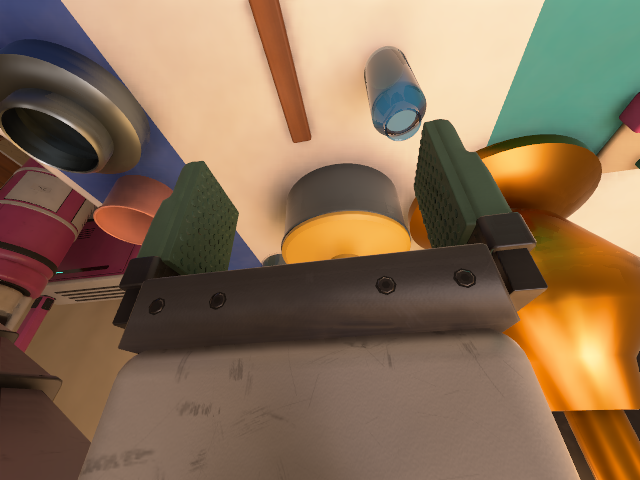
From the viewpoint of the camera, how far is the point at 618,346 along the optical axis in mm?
233

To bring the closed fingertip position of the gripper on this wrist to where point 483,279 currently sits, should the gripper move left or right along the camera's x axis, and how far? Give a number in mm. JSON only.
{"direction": "right", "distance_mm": 39}

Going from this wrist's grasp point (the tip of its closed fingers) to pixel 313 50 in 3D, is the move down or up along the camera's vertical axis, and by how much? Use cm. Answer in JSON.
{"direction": "up", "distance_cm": 13.2}

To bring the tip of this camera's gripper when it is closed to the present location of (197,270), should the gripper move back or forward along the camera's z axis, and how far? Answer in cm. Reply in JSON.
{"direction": "back", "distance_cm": 2.4}

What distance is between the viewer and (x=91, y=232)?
107.7 centimetres

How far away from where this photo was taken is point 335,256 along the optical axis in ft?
1.08

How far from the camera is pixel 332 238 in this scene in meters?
0.31

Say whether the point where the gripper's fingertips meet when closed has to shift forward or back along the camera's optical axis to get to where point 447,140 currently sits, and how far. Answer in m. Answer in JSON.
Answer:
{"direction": "back", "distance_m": 0.032}

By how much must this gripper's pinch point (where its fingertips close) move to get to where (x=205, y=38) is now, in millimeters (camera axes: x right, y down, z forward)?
(-93, -136, 91)

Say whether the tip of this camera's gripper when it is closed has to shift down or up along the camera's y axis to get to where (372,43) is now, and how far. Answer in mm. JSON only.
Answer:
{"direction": "up", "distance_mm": 135}

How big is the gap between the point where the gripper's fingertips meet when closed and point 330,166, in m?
0.21

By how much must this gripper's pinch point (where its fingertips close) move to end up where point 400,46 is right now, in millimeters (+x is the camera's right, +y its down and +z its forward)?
(71, -134, 98)

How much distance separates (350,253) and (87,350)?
138.8 cm

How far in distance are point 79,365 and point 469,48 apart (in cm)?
158.4

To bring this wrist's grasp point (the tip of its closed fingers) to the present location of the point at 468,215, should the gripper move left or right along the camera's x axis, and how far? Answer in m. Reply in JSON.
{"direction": "right", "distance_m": 0.046}

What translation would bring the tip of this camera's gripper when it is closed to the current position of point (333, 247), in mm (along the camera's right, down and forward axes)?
(18, 41, 191)

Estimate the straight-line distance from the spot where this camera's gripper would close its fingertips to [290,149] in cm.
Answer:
20.0

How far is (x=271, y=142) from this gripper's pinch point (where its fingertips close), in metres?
0.20

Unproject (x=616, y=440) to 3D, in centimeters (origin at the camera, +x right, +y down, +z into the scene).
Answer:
(25.1, 17.0, 22.4)

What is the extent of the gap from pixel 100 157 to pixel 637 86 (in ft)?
1.71
